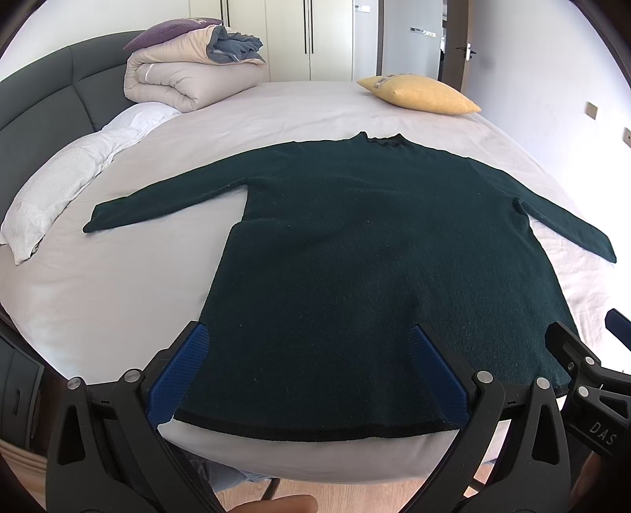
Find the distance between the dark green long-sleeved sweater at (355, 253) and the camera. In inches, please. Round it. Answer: 11
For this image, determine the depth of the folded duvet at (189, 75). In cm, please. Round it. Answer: 81
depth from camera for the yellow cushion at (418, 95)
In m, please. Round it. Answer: 0.68
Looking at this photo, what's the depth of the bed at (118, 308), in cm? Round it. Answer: 24
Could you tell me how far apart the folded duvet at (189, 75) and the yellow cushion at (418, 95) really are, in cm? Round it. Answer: 100
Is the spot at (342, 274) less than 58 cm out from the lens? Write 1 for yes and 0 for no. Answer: 1
